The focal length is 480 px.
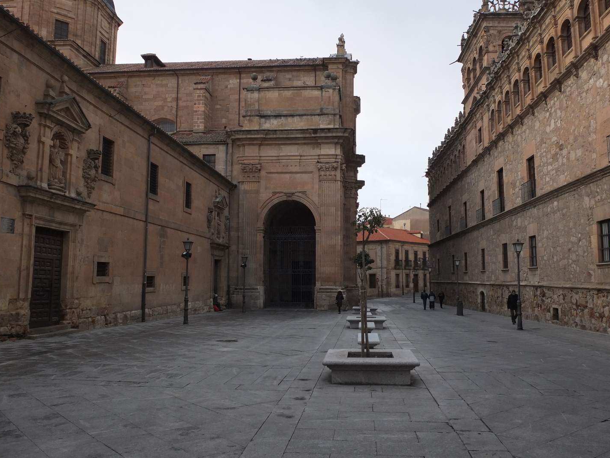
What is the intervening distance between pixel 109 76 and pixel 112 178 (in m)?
21.6

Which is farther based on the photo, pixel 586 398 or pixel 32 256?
pixel 32 256

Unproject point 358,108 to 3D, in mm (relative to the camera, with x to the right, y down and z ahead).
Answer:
(4468, -10138, 40222)

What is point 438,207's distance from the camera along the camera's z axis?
41.7 m

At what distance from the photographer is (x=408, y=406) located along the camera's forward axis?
572 centimetres

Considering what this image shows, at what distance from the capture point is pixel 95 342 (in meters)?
11.6

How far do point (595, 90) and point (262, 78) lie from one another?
21.8m

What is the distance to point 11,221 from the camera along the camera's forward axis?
11512 mm

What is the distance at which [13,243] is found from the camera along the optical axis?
38.0ft

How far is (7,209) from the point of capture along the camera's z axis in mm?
11356

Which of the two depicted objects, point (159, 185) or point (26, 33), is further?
point (159, 185)

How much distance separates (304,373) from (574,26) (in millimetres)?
15601

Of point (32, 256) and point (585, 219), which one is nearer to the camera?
point (32, 256)

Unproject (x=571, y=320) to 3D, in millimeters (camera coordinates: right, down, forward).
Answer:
(9246, 3163, 16529)

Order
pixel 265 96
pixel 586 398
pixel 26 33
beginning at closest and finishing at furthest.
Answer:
pixel 586 398
pixel 26 33
pixel 265 96

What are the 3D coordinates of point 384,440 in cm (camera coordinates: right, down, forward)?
(74, 197, 448)

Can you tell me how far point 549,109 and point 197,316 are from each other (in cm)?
1722

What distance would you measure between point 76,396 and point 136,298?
11640 mm

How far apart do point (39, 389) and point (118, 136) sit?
11731 millimetres

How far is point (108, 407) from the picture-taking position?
559cm

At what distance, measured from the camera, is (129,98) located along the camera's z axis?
112 feet

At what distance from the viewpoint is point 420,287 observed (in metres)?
72.2

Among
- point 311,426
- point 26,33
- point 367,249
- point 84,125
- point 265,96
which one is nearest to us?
point 311,426
